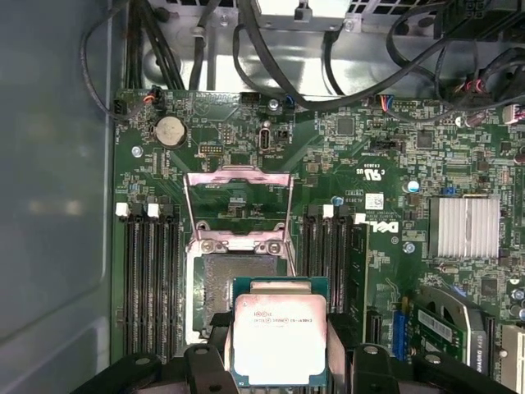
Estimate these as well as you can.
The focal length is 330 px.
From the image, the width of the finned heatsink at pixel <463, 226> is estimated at 4.7 centimetres.
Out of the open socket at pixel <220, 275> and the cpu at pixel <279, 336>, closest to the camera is the cpu.
